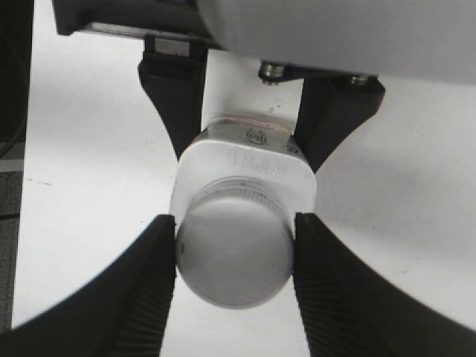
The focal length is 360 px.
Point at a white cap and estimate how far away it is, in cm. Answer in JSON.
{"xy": [235, 236], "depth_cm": 10.8}
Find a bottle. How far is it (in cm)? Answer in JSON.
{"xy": [245, 178], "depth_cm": 13.0}
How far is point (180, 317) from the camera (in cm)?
25.8
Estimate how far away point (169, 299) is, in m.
0.11
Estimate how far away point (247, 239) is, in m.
0.11
